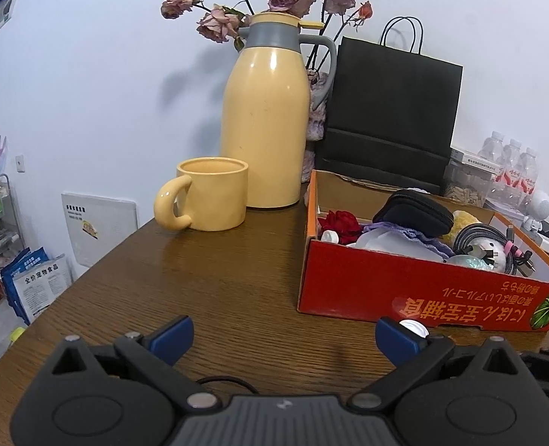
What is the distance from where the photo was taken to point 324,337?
202mm

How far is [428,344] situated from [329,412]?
0.06 meters

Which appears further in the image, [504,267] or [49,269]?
[49,269]

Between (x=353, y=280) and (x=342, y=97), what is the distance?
418 millimetres

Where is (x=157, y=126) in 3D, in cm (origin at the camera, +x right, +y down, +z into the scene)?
(-32.8, -27.7, 70.8)

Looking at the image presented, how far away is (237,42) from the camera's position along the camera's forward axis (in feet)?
1.40

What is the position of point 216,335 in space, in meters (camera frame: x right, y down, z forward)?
(-0.044, 0.083, 0.194)

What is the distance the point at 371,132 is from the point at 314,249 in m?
0.40

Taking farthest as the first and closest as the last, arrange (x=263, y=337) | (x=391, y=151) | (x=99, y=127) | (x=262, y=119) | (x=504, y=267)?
(x=99, y=127)
(x=391, y=151)
(x=262, y=119)
(x=504, y=267)
(x=263, y=337)

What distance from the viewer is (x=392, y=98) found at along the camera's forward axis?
0.47 metres

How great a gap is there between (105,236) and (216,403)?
1036mm

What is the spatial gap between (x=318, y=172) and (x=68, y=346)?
0.37 meters

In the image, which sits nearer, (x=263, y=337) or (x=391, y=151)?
(x=263, y=337)

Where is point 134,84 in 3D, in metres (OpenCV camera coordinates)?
(-0.405, -0.413, 0.670)

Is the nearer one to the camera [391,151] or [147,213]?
[391,151]

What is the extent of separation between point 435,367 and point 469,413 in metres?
0.03

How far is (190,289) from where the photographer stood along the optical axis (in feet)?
0.79

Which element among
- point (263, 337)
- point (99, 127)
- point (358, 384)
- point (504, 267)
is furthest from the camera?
point (99, 127)

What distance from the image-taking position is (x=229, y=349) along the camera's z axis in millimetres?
184

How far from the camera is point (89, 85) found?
2.273 feet

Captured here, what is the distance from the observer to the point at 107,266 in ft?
0.84

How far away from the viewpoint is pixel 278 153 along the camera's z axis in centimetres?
40.0

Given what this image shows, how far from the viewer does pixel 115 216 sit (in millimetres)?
851
